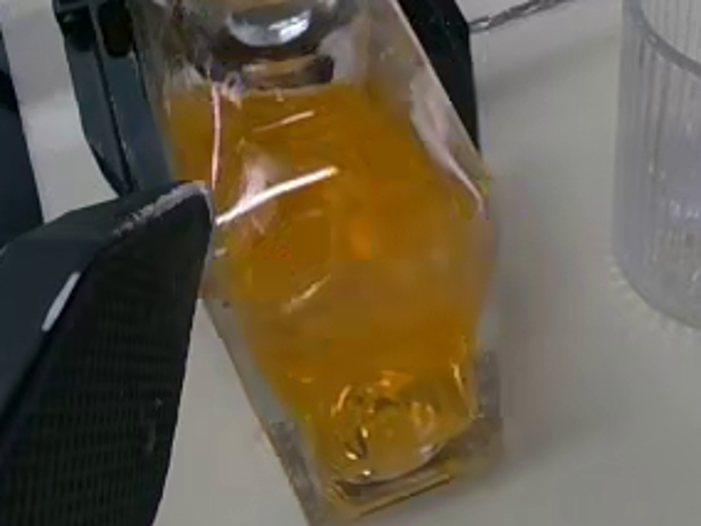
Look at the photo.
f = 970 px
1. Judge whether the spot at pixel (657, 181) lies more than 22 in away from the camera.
No.
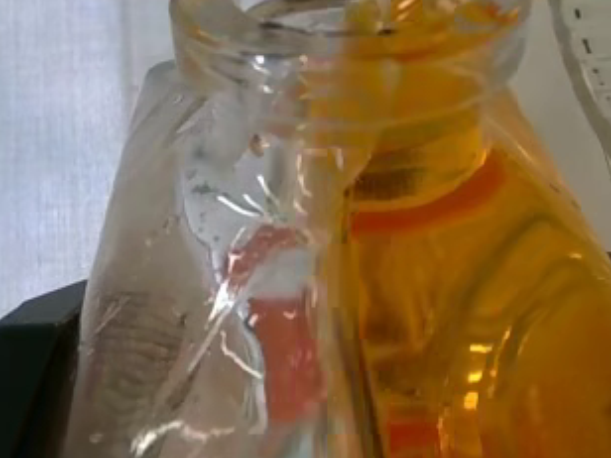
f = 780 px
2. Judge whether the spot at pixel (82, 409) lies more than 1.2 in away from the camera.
Yes.
